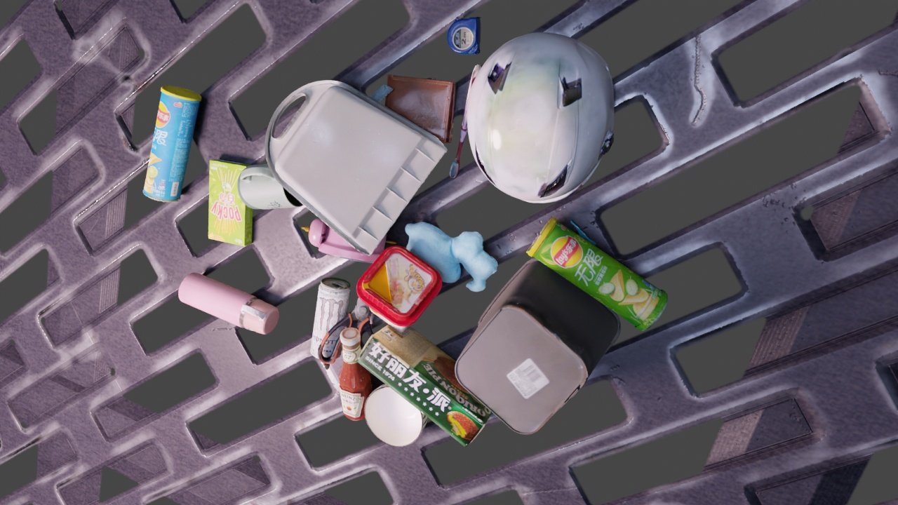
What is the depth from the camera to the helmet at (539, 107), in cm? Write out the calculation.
Edge pixels: (538, 32), (538, 203)
Real size across the line of sight ≈ 25.2 cm
Size in pixels = 203 - 32 = 171 px
Focal length ≈ 640 px
Depth = focal length * real size / size in pixels = 640 * 25.2 / 171 = 94.3 cm
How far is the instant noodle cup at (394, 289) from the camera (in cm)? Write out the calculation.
Edge pixels: (421, 259), (376, 315)
Real size across the line of sight ≈ 12.2 cm
Size in pixels = sqrt((421 - 376)^2 + (315 - 259)^2) = 72 px
Depth = focal length * real size / size in pixels = 640 * 12.2 / 72 = 108.4 cm
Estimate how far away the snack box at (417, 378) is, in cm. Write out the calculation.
Edge pixels: (372, 334), (485, 424)
Real size across the line of sight ≈ 25.1 cm
Size in pixels = sqrt((485 - 372)^2 + (424 - 334)^2) = 144 px
Depth = focal length * real size / size in pixels = 640 * 25.1 / 144 = 111.6 cm
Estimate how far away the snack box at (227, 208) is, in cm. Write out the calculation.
Edge pixels: (230, 162), (229, 243)
Real size across the line of sight ≈ 15.6 cm
Size in pixels = sqrt((230 - 229)^2 + (243 - 162)^2) = 81 px
Depth = focal length * real size / size in pixels = 640 * 15.6 / 81 = 123.3 cm
